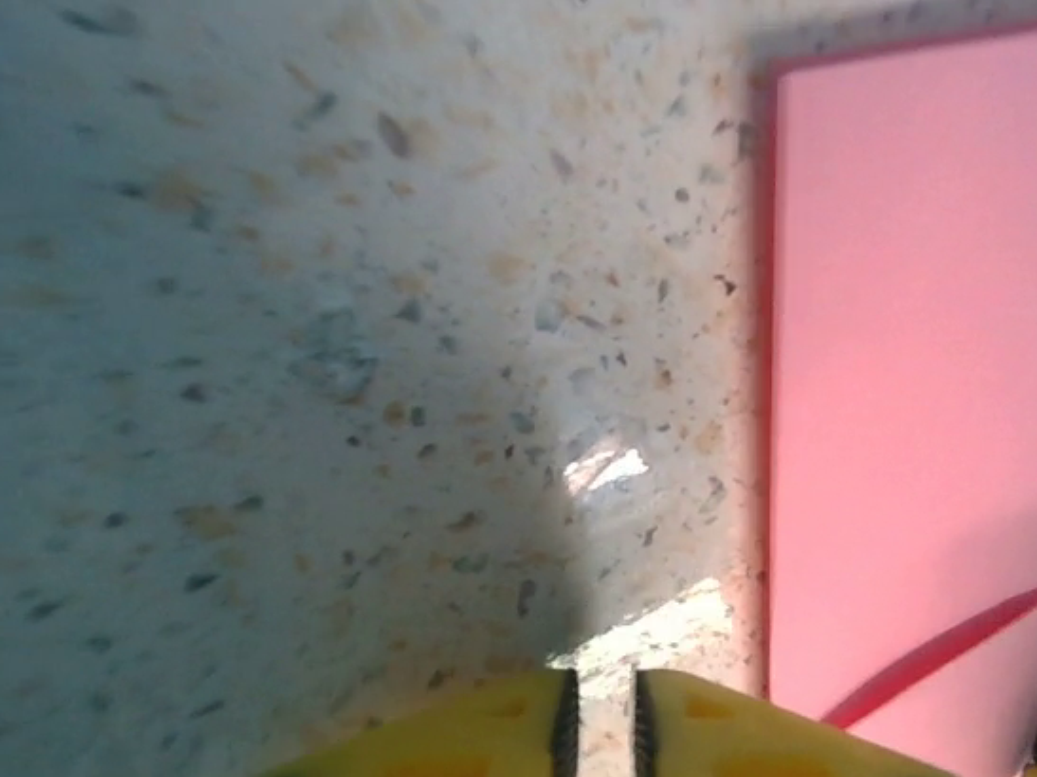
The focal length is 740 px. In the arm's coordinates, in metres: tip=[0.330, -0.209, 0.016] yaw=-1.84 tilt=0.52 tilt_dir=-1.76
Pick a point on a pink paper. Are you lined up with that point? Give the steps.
Pink paper: pixel (988, 270)
Going straight down, the gripper lands at: (583, 677)
Gap right in the image ≈ 0.064 m
Gap up in the image ≈ 0.048 m
Image right, in the arm's axes = (cos(yaw), sin(yaw)) = (cos(-1.84), sin(-1.84)) = (-0.266, -0.964)
Image up, in the arm's axes = (-sin(yaw), cos(yaw)) = (0.964, -0.266)
Move = gap right × image right + gap up × image up = 0.064 × (-0.266, -0.964) + 0.048 × (0.964, -0.266) = (0.029, -0.074) m
New position = tip + move = (0.330, -0.209) + (0.029, -0.074) = (0.359, -0.283) m
Length of the move = √(0.029² + (-0.074)²) = 0.079 m
Lined up (within 0.02 m)? 0.079 ≥ 0.02, so no
